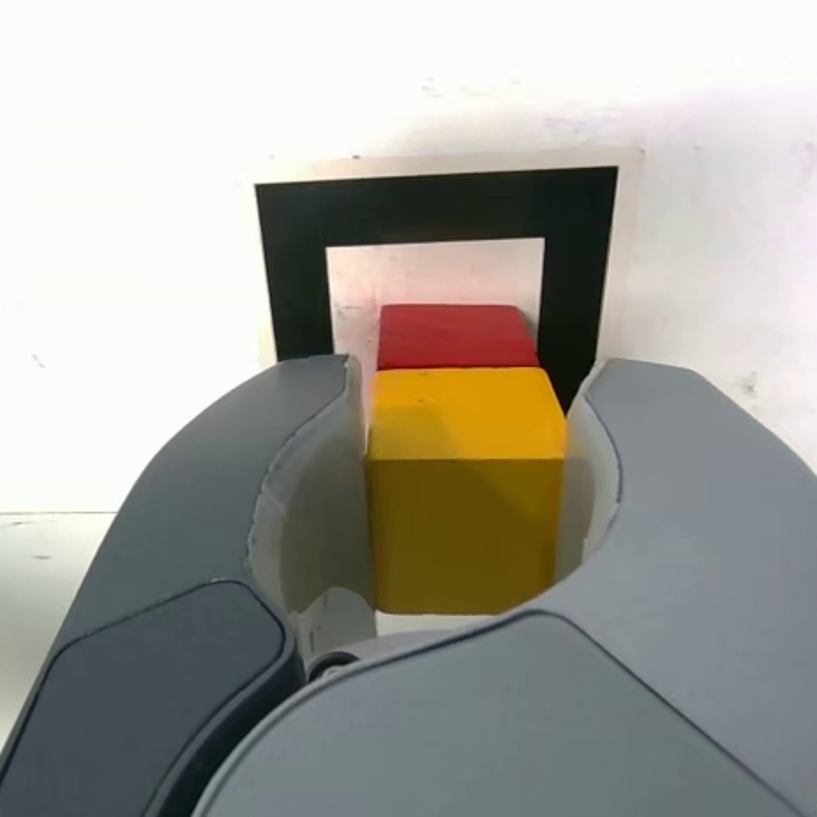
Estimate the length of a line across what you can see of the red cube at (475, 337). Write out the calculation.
Physical span ≈ 3.9 cm
Edges: (380, 337), (532, 337)
Span in pixels = 532 - 380 = 152 px
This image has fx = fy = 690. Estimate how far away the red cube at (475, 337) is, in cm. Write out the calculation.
Distance from the camera = focal length × physical span / span in pixels = 690 × 3.9 / 152 = 17.7 cm
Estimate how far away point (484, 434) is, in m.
0.129
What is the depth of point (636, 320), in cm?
20.3
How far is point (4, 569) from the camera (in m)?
0.264
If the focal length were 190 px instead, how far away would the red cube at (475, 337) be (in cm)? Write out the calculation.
Distance from the camera = focal length × physical span / span in pixels = 190 × 3.9 / 152 = 4.9 cm
